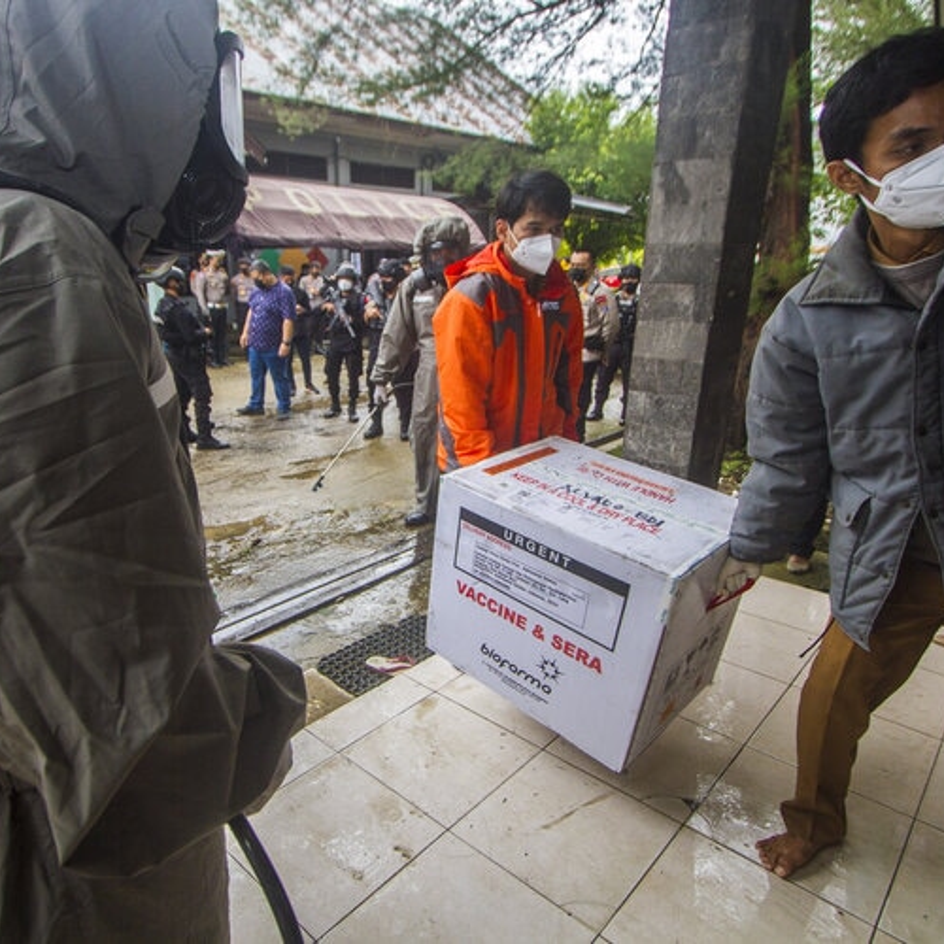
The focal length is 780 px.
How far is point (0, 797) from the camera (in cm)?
69.0
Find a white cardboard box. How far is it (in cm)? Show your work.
Position in the image: (582, 590)
Edge pixels: (461, 469), (691, 699)
Size in pixels = √((691 - 461)² + (699 - 469)²) = 325 px
Actual size ≈ 58.6 cm
Depth = focal length × actual size / size in pixels = 780 × 58.6 / 325 = 140.6 cm
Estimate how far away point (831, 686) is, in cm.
126.3
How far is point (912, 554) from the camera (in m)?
1.152
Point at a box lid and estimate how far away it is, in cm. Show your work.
Position in the image: (605, 501)
Edge pixels: (450, 474), (725, 535)
Size in pixels = √((725 - 450)² + (535 - 474)²) = 282 px
Actual size ≈ 52.3 cm
Depth = focal length × actual size / size in pixels = 780 × 52.3 / 282 = 144.7 cm
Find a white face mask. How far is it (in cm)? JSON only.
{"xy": [926, 187], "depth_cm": 105.4}
